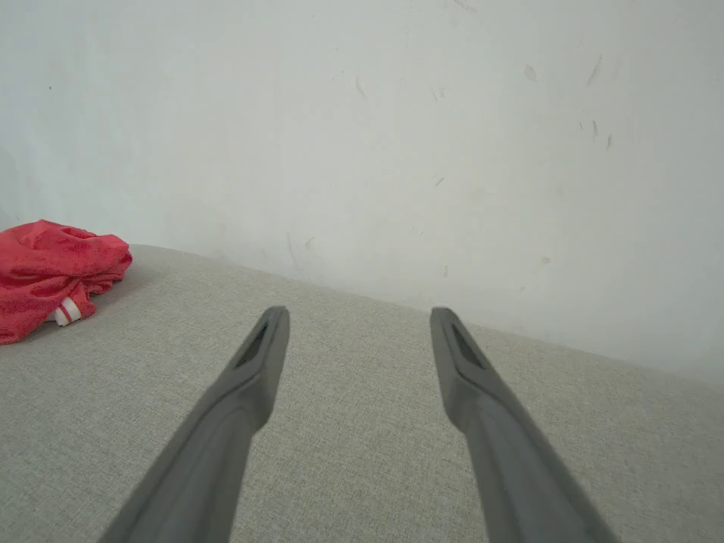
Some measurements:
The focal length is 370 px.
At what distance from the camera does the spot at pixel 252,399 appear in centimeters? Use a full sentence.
The image puts the spot at pixel 252,399 at a depth of 8.3 centimeters.
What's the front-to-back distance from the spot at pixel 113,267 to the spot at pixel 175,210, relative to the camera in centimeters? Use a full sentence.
How much farther the spot at pixel 175,210 is than the spot at pixel 113,267 from the camera: 29.5 centimeters.
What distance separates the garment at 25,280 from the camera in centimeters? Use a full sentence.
The depth at the garment at 25,280 is 32.8 centimeters.
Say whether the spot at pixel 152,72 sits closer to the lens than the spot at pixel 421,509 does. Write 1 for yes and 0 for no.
0
